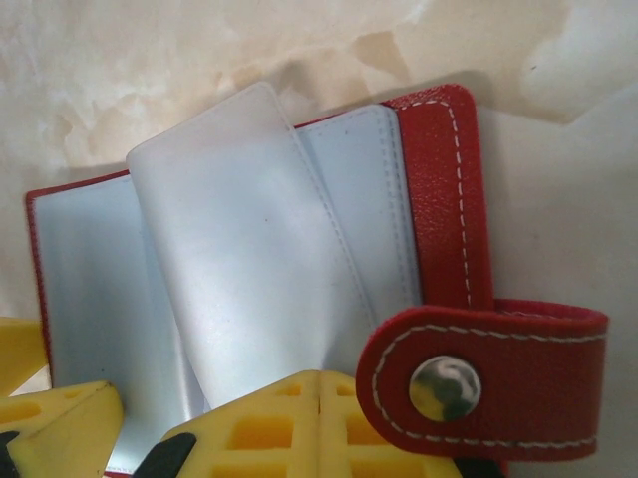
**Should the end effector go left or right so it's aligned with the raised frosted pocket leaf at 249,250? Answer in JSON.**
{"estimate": "left"}

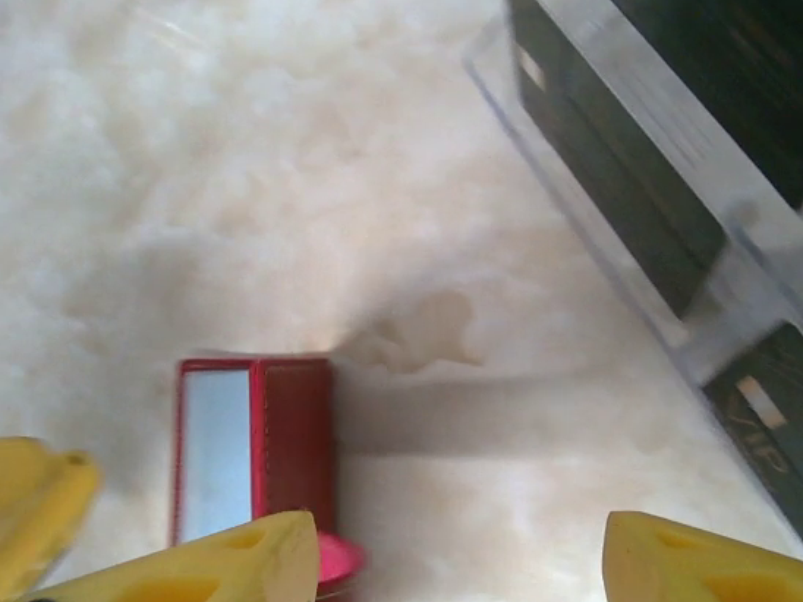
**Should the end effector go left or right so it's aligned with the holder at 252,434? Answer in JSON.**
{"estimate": "left"}

